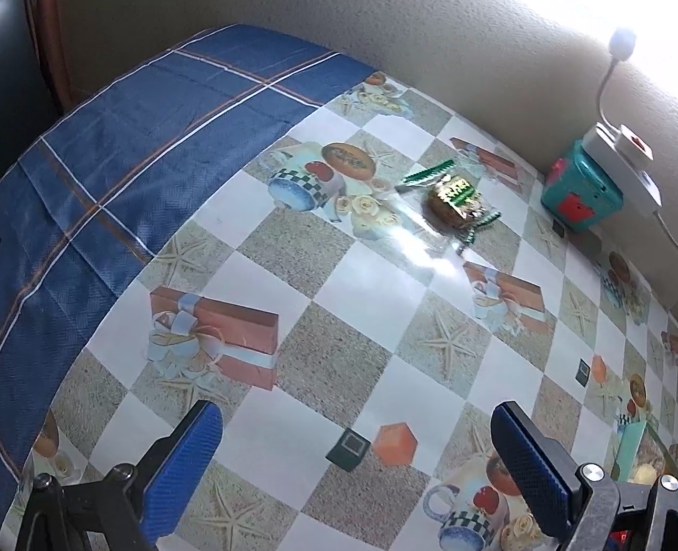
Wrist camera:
### Report the depth value at the green-wrapped cookie at (454, 201).
10 inches

### For my depth test, please say which of pixel (309, 326) and the teal box at (580, 196) is the farther object.
the teal box at (580, 196)

### Now find how far the green-wrapped cookie at (454, 201) is from the teal box at (580, 196).
7 inches

### In this image, is pixel (261, 245) over 20 inches away from the camera? Write 1 for yes and 0 for no.
0

